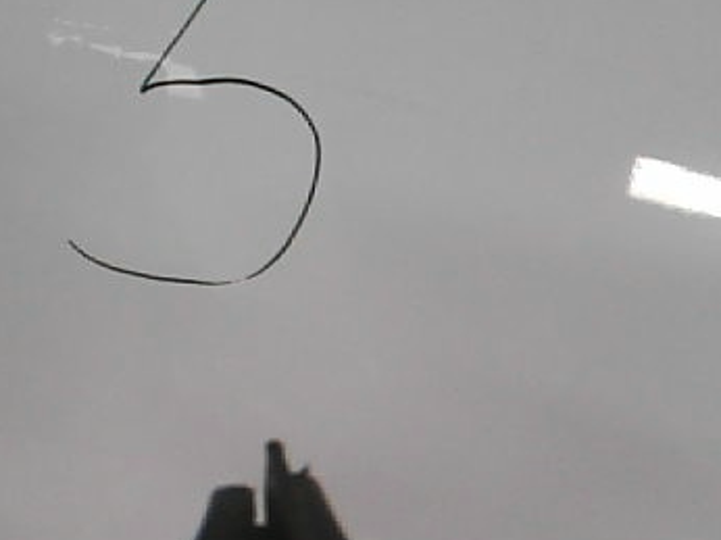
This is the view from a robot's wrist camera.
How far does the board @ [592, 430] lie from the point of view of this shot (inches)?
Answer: 13.1 in
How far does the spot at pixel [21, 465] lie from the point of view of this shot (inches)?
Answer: 15.7 in
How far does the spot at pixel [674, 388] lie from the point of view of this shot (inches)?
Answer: 12.9 in
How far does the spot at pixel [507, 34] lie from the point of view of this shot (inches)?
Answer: 13.7 in
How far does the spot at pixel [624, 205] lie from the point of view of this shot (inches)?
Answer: 13.1 in
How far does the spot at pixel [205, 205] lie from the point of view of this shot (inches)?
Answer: 14.9 in
